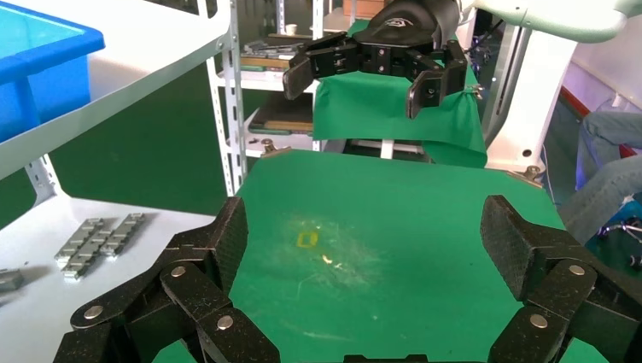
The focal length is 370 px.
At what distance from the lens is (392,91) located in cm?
137.0

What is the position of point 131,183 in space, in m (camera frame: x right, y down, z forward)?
(-1.093, 0.010, 2.193)

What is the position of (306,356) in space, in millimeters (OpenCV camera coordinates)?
(-17, 202, 427)

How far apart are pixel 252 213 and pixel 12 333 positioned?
395 millimetres

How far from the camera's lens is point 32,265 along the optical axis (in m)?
0.69

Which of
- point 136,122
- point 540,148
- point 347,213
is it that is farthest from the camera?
point 136,122

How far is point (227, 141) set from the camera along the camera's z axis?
6.132ft

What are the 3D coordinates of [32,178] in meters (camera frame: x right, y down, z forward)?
(-0.623, -0.007, 0.825)

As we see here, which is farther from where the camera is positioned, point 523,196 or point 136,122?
point 136,122

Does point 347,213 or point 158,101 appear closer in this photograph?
point 347,213

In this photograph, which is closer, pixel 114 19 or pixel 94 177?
pixel 114 19

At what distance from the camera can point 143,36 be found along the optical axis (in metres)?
0.61

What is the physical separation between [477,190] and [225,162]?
140.8 cm

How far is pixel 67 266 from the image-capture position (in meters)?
0.67

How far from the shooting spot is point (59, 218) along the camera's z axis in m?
0.80

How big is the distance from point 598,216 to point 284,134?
1.55 m

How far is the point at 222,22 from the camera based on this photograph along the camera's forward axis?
0.61 m

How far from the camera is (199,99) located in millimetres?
3189

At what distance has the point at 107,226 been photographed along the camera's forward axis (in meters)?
0.78

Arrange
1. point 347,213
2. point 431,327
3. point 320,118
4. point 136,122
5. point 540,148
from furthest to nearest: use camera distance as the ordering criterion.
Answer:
point 136,122 > point 540,148 > point 320,118 > point 347,213 > point 431,327

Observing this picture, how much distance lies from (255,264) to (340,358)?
7.32 inches

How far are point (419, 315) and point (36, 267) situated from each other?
26.53 inches

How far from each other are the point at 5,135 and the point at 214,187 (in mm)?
1915
